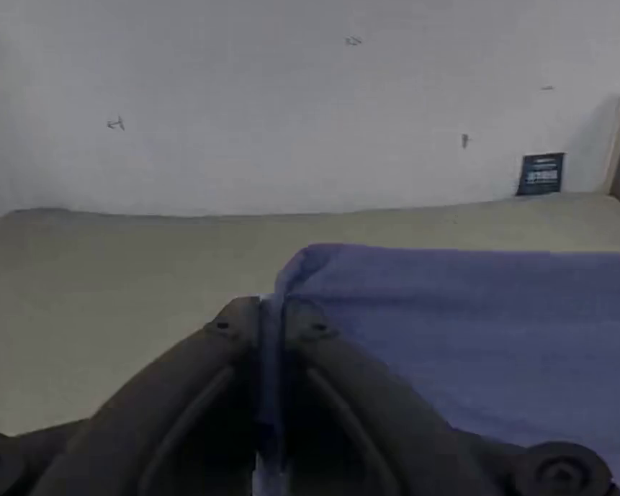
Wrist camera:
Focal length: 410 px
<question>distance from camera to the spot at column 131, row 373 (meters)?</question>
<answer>0.67 meters</answer>
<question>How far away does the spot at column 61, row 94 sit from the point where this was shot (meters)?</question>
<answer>0.90 meters</answer>
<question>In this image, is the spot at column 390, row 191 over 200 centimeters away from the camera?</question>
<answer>no</answer>
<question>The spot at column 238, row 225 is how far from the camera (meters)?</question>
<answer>1.08 meters</answer>
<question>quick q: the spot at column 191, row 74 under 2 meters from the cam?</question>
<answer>yes</answer>
